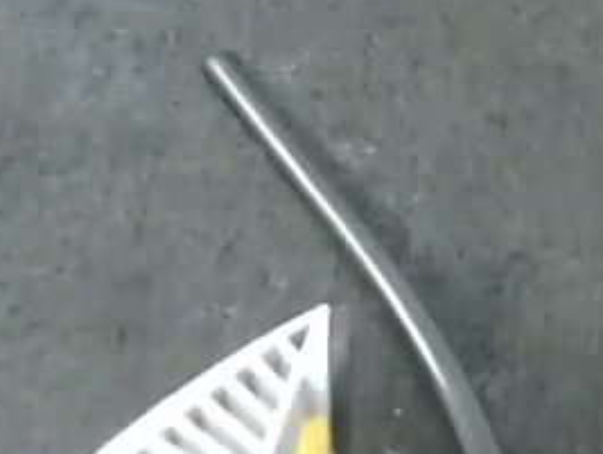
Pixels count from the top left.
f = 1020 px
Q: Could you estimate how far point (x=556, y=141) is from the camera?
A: Point (x=556, y=141) has a depth from the camera of 16.6 cm.
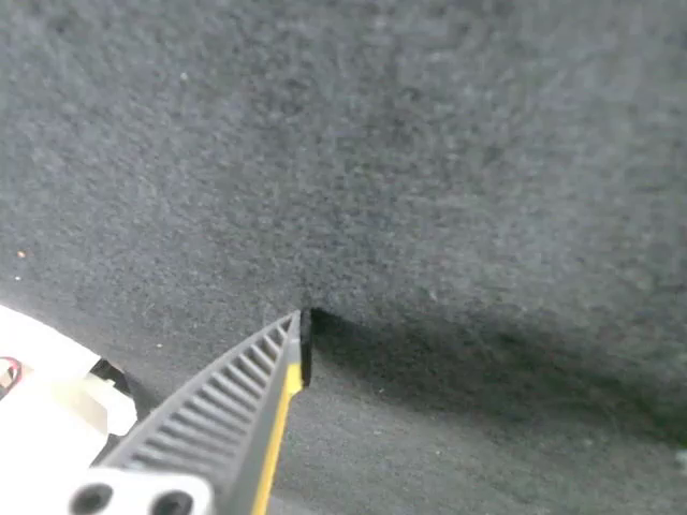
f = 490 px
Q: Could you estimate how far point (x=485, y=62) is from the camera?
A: Point (x=485, y=62) has a depth from the camera of 8.7 cm.
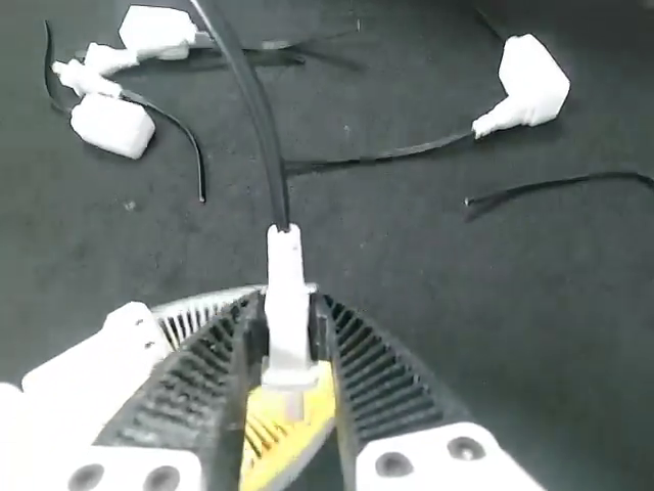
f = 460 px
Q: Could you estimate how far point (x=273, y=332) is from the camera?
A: Point (x=273, y=332) has a depth from the camera of 11.9 cm.
